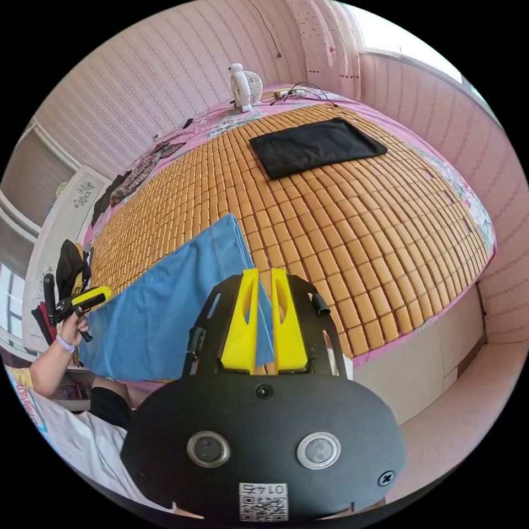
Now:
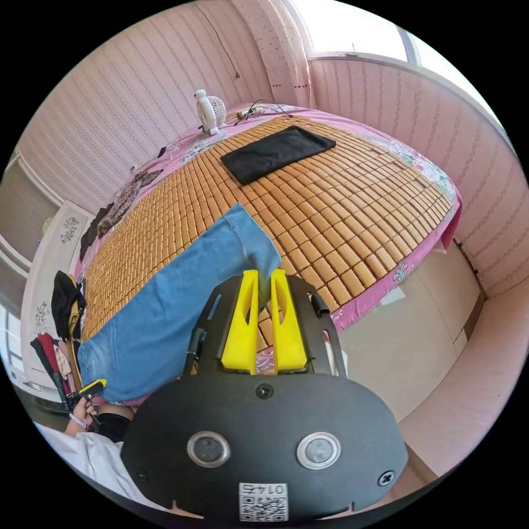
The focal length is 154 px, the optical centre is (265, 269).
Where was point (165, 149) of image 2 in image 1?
[191, 120]
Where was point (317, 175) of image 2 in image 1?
[362, 187]
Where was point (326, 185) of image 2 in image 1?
[372, 203]
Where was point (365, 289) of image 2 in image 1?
[385, 343]
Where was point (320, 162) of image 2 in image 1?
[368, 171]
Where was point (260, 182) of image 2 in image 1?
[294, 180]
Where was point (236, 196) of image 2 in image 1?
[261, 192]
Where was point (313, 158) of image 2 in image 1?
[360, 163]
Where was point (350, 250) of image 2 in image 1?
[383, 297]
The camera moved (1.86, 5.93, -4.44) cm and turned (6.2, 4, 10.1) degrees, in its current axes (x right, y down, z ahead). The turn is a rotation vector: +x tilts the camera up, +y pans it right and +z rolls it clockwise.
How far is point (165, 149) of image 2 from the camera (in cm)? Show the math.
Same point in image 1: (191, 120)
Lens distortion: too large to triangulate
Depth by eye ≈ 91.8 cm
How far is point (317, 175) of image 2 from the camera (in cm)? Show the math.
Same point in image 1: (362, 187)
Lens distortion: too large to triangulate
Depth by eye ≈ 30.5 cm
